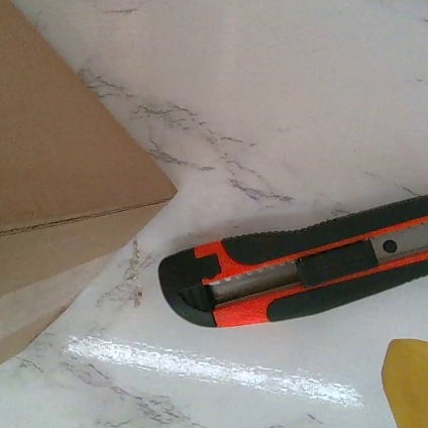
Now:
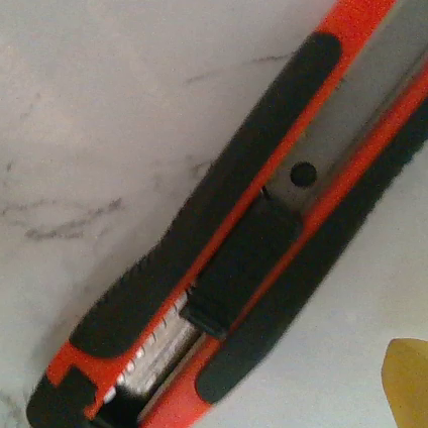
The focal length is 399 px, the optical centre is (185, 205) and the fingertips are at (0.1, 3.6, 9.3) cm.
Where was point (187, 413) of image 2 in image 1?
[252, 316]
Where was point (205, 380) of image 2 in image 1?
[275, 305]
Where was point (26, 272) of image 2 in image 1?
[213, 196]
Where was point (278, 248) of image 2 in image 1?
[359, 267]
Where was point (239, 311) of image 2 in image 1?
[322, 282]
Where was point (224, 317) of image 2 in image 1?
[315, 280]
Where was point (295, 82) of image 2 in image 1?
[412, 207]
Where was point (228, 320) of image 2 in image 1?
[316, 283]
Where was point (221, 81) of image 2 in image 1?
[379, 183]
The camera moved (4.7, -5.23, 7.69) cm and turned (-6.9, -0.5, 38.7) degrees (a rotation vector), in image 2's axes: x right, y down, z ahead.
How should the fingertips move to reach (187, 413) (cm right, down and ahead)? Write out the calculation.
In image 1: (252, 316)
Lens distortion: small
With the camera's turn undone = (252, 316) rotated by (6.9, 0.5, -38.7) degrees = (293, 204)
Disparity in y = 204 - 413 = -209 px
Pixels from centre = 204 - 205 = -1 px
Depth = (focal length * move down - pixels from centre * move ahead) / disparity = (399 * (-5.23) - (-1) * 7.69) / (-209) = (-2086.77 - (-7.69)) / (-209) = -2079.08 / (-209) = 9.9 cm
Right of the camera = (x - centre x) * depth / focal length = (187 - 185) * 9.9 / 399 = 0.0 cm
Down from the camera = (y - centre y) * depth / focal length = (413 - 205) * 9.9 / 399 = 5.2 cm
From the fingertips = (right, down, depth) - fingertips = (0.0, 5.2, 9.9) - (0.1, 3.6, 9.3) = (-0.1, 1.6, 0.6) cm
If I closed now, would that point be between the fingertips? maybe
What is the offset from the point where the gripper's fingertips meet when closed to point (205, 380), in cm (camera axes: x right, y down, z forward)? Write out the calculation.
In image 1: (275, 305)
Lens distortion: small
With the camera's turn undone = (275, 305) rotated by (6.9, 0.5, -38.7) degrees = (304, 181)
Disparity in y = 181 - 380 = -199 px
Pixels from centre = 181 - 205 = -24 px
Depth = (focal length * move down - pixels from centre * move ahead) / disparity = (399 * (-5.23) - (-24) * 7.69) / (-199) = (-2086.77 - (-184.56)) / (-199) = -1902.21 / (-199) = 9.6 cm
Right of the camera = (x - centre x) * depth / focal length = (205 - 185) * 9.6 / 399 = 0.5 cm
Down from the camera = (y - centre y) * depth / focal length = (380 - 205) * 9.6 / 399 = 4.2 cm
From the fingertips = (right, down, depth) - fingertips = (0.5, 4.2, 9.6) - (0.1, 3.6, 9.3) = (0.4, 0.6, 0.3) cm
If I closed now, would that point be between the fingertips? yes
